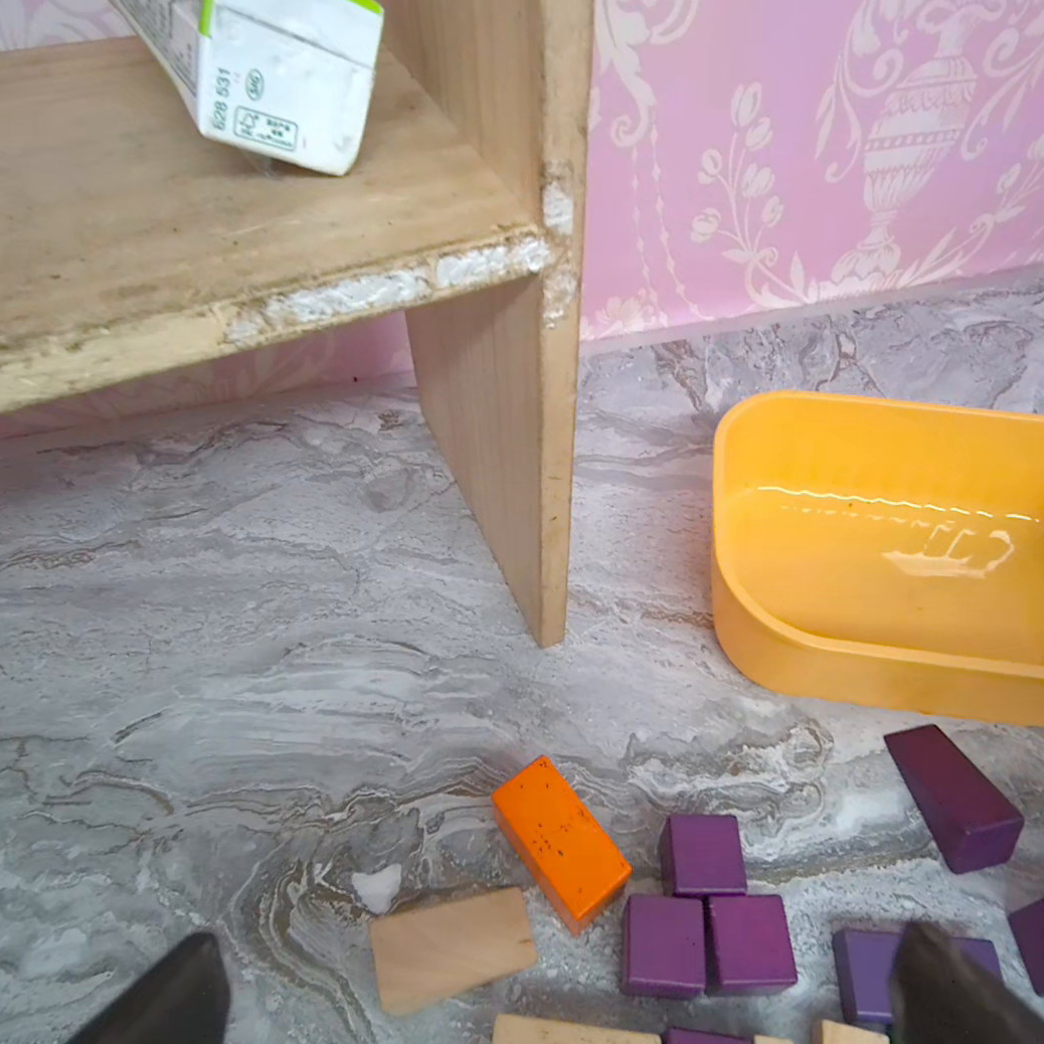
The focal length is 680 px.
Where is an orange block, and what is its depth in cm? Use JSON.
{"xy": [558, 839], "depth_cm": 27.8}
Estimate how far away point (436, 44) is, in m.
0.222
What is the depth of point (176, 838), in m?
0.304
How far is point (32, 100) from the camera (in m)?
0.237
